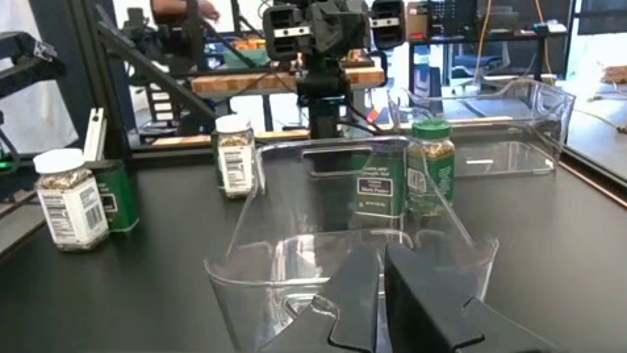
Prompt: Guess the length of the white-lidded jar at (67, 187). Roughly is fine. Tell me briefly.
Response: Around 10 centimetres long.

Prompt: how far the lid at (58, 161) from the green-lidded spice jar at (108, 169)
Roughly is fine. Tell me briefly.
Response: roughly 4 centimetres

